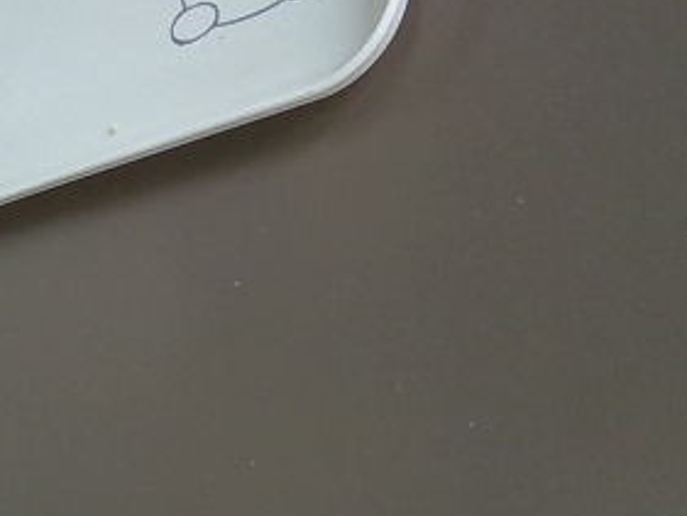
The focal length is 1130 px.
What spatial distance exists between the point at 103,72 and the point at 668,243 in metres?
0.193

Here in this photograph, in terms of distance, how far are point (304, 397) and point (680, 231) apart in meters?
0.111

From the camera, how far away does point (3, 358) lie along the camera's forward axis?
390mm

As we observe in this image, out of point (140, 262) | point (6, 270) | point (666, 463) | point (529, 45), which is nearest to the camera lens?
point (666, 463)

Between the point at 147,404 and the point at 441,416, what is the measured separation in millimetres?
100

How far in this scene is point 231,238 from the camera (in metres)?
0.346

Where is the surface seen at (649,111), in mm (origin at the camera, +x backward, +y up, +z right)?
(-287, 36, 73)

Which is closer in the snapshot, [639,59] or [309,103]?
[639,59]

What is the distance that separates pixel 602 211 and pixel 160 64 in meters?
0.152

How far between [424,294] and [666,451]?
0.072 m

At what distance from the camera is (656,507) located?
277 mm

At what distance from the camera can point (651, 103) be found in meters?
0.287

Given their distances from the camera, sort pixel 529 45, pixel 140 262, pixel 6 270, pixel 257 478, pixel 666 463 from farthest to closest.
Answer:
pixel 6 270 > pixel 140 262 > pixel 257 478 > pixel 529 45 > pixel 666 463

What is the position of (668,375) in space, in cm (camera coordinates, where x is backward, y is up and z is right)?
(-27.9, -2.7, 7.5)

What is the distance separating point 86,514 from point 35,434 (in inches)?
1.40

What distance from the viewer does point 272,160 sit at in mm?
341

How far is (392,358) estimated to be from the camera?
1.032 ft

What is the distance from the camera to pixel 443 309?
0.308 m

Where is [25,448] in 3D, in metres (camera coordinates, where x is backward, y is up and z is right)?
(-0.380, -0.066, -0.109)

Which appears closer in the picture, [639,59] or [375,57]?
[639,59]

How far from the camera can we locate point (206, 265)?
349 mm

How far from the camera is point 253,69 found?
0.345m

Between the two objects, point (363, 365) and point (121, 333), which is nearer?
point (363, 365)
